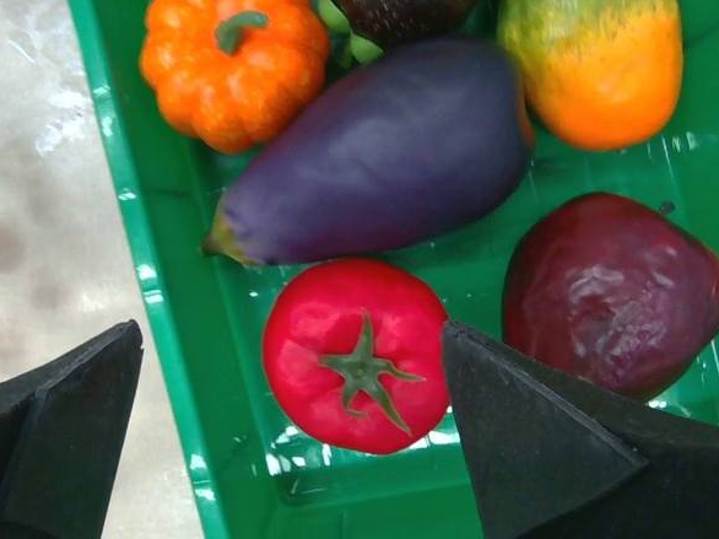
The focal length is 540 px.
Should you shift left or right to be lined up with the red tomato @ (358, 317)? right
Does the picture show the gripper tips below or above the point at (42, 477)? above
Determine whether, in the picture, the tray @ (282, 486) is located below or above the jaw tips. below
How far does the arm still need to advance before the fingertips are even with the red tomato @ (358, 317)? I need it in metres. 0.040
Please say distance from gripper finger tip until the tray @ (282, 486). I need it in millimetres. 159
